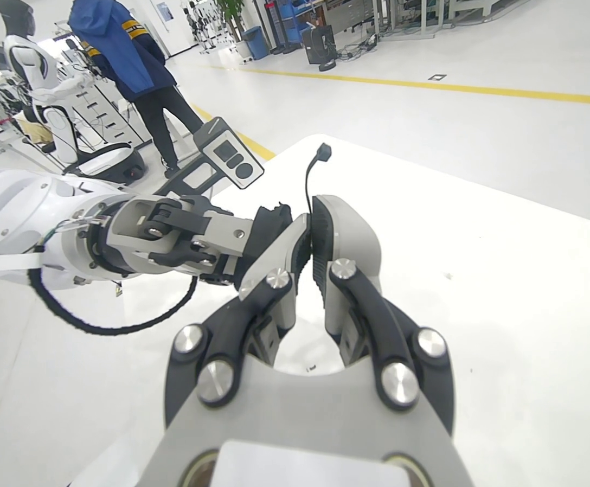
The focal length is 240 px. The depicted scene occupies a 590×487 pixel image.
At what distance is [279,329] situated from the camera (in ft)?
0.30

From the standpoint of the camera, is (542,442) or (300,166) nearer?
(542,442)

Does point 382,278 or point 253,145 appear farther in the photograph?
point 253,145

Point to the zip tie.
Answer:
(307, 181)

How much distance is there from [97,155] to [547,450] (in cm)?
354.5

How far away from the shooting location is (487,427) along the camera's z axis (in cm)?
23.3

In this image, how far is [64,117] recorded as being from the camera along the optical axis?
219.8 centimetres

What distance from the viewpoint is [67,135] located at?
231.4 cm

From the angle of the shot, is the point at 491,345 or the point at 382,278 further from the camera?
the point at 382,278

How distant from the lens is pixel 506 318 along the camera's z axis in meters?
0.27

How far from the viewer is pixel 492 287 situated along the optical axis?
0.966 feet

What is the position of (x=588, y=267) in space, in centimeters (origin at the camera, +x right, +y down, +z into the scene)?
(34.9, 2.7, 27.1)

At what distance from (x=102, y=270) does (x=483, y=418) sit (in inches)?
13.96

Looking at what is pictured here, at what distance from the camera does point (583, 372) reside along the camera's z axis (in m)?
0.23

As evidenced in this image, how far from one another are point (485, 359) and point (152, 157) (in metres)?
3.67

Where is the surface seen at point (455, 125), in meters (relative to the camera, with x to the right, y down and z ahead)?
(1.133, -0.833, 1.529)

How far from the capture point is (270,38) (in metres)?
4.22

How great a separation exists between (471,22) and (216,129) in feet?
13.45
